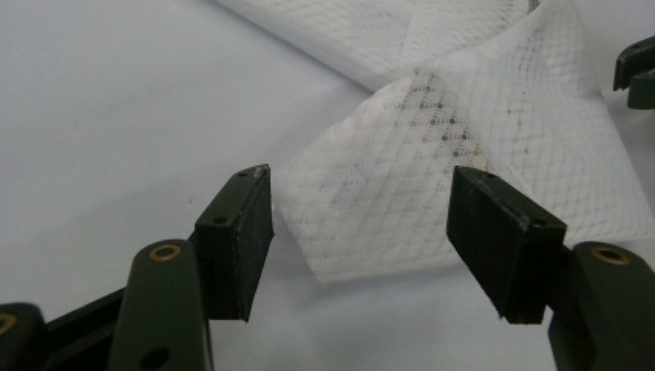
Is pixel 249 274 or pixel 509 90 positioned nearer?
pixel 249 274

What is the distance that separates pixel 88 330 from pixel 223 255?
0.089 ft

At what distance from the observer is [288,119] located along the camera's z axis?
0.533 feet

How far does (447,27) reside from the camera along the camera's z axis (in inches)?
8.51

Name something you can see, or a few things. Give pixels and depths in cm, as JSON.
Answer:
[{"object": "cloth", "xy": [431, 169], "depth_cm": 15.1}]

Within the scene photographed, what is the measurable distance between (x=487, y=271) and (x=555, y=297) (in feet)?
0.050

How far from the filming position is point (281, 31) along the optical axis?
0.604 ft

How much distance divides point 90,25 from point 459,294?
8.18 inches

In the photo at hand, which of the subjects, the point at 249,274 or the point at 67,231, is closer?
the point at 249,274

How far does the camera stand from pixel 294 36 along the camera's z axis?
185 mm

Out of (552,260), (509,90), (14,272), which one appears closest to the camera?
(552,260)

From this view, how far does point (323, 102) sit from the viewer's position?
0.172 m

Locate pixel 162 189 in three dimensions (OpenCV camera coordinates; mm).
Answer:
(-66, 1, 134)

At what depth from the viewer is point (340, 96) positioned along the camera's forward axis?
0.577 ft

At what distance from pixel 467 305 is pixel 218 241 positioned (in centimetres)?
11.8

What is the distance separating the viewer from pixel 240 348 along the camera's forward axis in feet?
0.386

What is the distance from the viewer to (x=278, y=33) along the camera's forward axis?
0.602 ft

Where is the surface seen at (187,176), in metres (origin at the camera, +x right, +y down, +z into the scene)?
(-0.058, -0.004, 0.139)
